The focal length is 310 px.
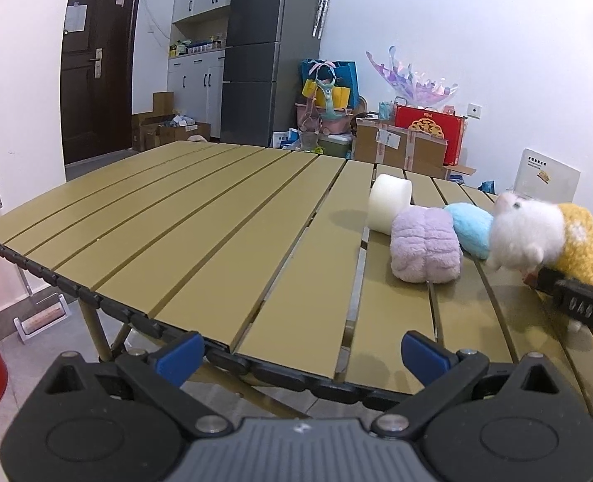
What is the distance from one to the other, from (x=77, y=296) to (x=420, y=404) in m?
0.243

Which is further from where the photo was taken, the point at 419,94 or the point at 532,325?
the point at 419,94

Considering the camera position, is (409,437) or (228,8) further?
(228,8)

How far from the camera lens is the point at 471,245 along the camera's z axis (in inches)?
11.12

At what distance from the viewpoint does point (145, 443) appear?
0.151 feet

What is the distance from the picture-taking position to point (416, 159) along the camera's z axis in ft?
4.883

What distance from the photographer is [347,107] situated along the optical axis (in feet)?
6.779

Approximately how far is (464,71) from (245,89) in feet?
5.143

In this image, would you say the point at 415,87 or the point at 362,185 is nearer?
the point at 362,185

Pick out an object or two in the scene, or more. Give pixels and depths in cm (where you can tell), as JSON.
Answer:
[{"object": "white foam roll", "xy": [390, 209]}, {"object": "tall fridge", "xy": [263, 64], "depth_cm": 192.8}, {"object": "blue plush", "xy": [469, 229], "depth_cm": 28.3}, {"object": "lilac plush", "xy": [425, 246], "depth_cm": 21.7}]

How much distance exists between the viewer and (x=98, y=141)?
8.694 feet

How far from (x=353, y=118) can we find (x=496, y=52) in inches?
45.82

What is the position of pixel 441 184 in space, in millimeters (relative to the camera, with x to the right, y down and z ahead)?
(283, -114, 556)

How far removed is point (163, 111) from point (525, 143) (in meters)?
3.403

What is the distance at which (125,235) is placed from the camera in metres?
0.266

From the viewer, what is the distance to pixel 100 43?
85.50 inches

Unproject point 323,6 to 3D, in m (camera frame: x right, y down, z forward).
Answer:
(0.199, -1.884, 1.961)

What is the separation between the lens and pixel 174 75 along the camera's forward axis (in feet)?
9.490
